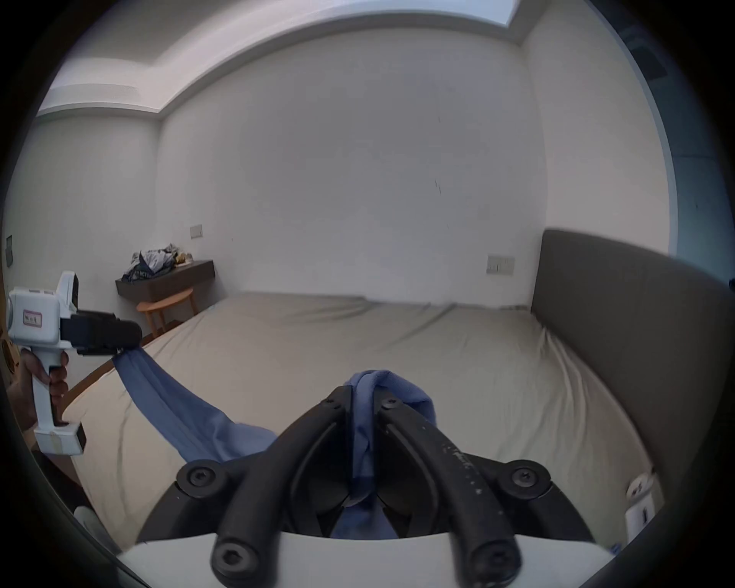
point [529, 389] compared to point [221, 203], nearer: point [529, 389]
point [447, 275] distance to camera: 117.8 centimeters
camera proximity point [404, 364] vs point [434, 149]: point [404, 364]
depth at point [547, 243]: 91.0 centimeters
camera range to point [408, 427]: 7.0 centimeters
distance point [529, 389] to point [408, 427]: 74.2 centimeters
